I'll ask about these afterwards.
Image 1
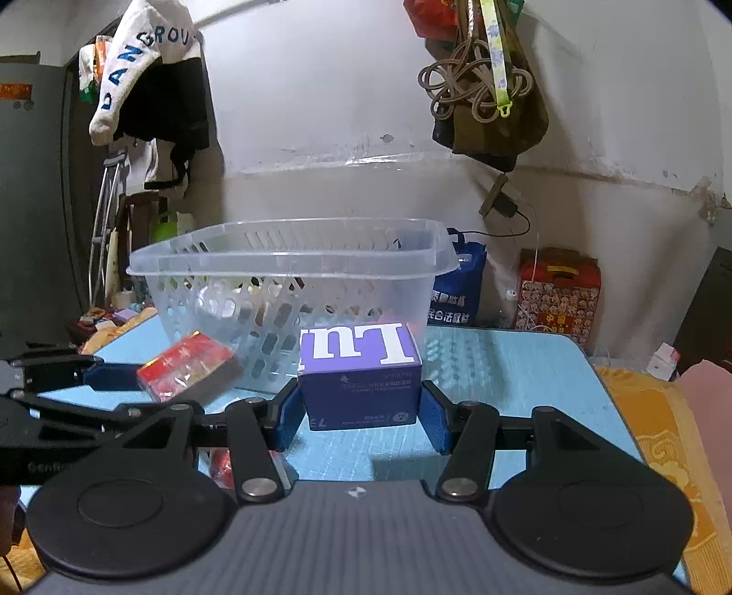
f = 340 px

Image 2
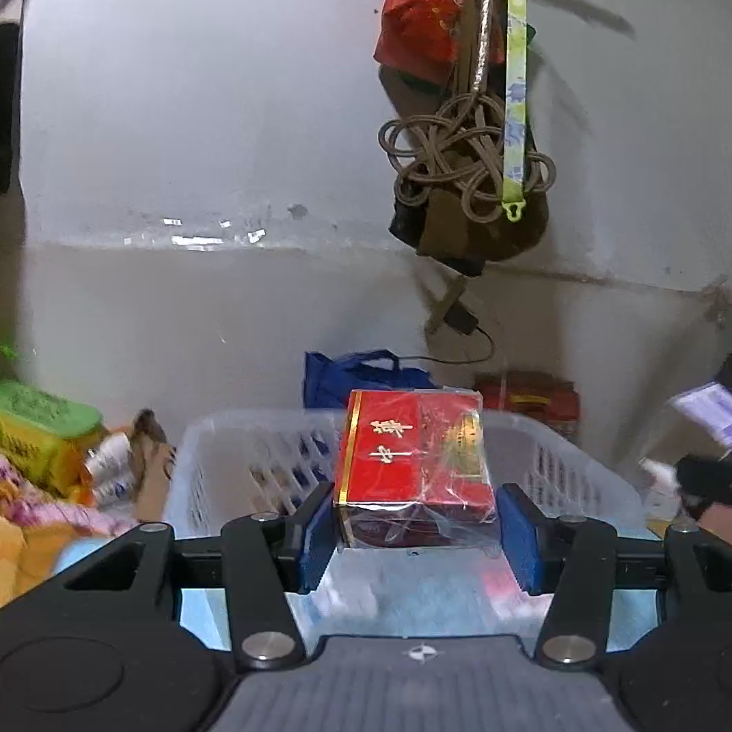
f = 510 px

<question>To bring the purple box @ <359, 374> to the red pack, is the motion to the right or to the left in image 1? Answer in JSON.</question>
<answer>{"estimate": "right"}</answer>
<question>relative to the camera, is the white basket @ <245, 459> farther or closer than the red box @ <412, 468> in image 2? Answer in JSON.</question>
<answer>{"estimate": "farther"}</answer>
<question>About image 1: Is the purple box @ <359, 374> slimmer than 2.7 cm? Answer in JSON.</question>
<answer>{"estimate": false}</answer>
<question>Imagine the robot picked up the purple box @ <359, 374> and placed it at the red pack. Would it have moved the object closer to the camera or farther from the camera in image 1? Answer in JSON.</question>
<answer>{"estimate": "farther"}</answer>
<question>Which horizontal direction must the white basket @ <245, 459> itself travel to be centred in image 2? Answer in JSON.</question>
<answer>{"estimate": "right"}</answer>
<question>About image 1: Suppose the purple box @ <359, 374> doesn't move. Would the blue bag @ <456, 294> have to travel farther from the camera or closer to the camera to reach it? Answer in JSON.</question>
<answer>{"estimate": "closer"}</answer>
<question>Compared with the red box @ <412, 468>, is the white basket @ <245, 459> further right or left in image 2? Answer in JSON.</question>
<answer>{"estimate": "left"}</answer>
